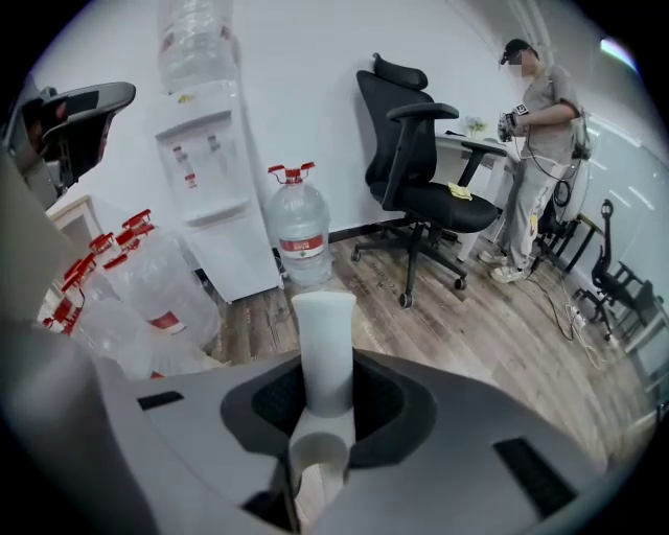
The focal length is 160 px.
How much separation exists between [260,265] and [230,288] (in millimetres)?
183

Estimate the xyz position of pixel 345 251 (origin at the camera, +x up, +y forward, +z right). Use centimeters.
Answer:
(12.6, 98.6, 7.6)

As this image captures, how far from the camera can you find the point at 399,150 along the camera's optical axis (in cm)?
41.2

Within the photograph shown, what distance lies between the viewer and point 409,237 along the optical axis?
0.814m

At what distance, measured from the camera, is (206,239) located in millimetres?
464

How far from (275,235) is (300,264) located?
0.174 metres

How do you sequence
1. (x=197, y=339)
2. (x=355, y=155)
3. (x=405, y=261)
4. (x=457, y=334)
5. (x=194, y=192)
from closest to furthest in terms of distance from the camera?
(x=194, y=192) < (x=197, y=339) < (x=457, y=334) < (x=355, y=155) < (x=405, y=261)

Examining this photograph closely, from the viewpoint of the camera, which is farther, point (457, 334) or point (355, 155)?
point (355, 155)

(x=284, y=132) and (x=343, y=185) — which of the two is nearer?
(x=284, y=132)

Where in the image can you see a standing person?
(538, 157)

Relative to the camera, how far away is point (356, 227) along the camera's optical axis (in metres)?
1.068

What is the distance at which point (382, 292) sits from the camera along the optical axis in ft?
2.414

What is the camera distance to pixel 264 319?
0.628 m

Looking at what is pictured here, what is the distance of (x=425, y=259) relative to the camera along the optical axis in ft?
3.015

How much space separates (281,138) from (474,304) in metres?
1.228

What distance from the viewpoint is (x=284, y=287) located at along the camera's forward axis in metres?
0.763

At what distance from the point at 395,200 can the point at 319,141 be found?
482 mm

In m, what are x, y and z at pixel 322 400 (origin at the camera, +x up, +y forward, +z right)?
(-0.082, 0.083, -0.007)
